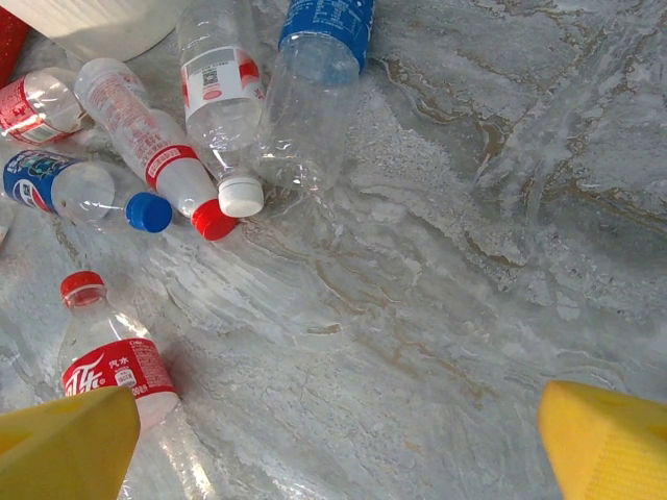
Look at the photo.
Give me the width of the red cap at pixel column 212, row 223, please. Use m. 0.029 metres
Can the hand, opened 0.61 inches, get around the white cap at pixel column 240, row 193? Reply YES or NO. NO
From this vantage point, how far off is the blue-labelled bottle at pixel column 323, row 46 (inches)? 11.1 inches
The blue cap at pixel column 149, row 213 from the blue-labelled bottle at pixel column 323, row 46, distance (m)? 0.179 metres
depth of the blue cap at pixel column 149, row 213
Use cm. 31.2 centimetres
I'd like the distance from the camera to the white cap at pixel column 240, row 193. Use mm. 289 millimetres
